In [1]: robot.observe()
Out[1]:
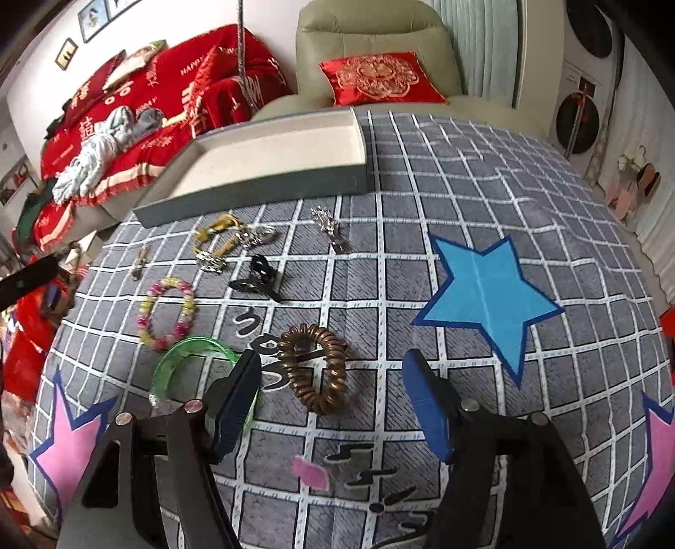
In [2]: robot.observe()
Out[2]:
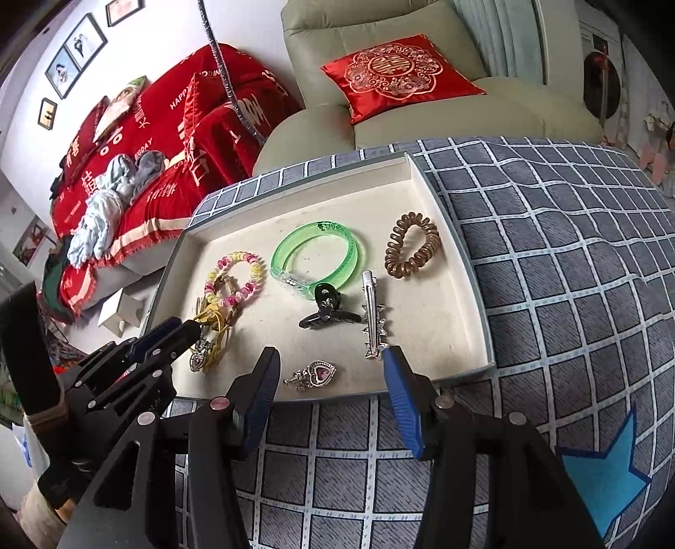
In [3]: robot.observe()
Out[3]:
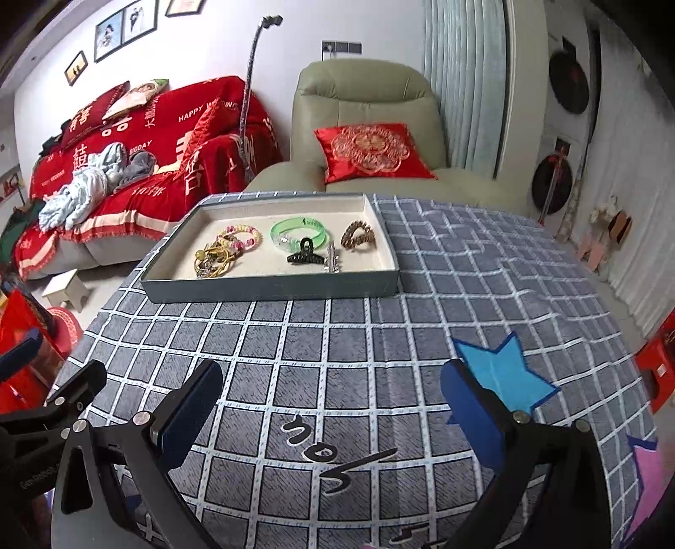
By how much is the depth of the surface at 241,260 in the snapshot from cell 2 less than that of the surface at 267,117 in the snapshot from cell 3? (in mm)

991 millimeters.

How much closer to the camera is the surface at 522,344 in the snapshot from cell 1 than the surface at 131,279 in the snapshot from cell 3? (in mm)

147 millimeters.

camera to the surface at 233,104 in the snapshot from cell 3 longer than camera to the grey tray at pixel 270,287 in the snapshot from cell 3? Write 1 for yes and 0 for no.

1

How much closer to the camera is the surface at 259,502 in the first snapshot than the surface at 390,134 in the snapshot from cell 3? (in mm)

812 millimeters.

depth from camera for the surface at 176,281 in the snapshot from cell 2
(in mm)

Approx. 270 millimeters.

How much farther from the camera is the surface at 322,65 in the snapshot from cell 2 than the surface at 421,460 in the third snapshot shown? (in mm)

558 millimeters.

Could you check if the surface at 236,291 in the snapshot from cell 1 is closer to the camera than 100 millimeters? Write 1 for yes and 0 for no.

0

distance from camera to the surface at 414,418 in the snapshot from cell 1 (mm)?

Approx. 129 millimeters.

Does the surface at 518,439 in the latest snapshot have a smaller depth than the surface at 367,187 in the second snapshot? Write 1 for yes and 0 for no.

1

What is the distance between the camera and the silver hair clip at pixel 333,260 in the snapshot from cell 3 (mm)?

Approx. 301 millimeters.

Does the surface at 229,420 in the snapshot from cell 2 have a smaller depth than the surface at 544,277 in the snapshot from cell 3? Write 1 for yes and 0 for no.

1

